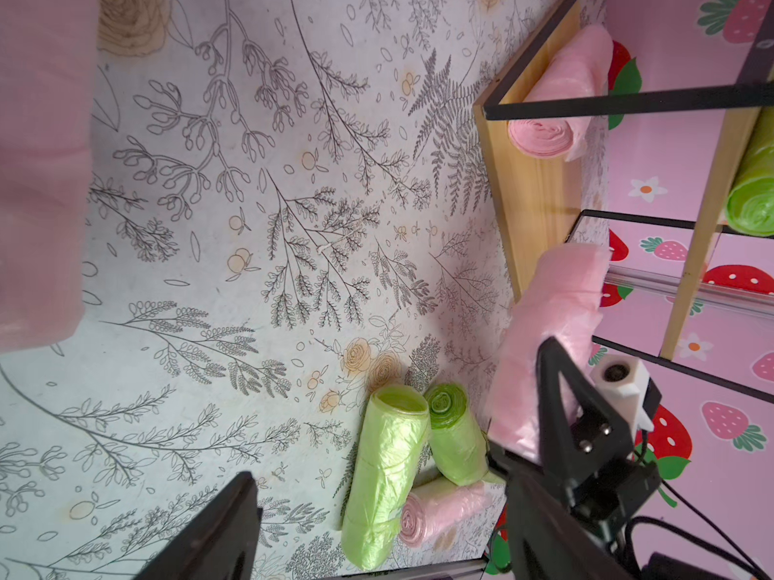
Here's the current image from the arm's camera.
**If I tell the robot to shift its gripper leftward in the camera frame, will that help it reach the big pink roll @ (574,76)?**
no

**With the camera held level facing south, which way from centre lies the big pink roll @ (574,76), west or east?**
west

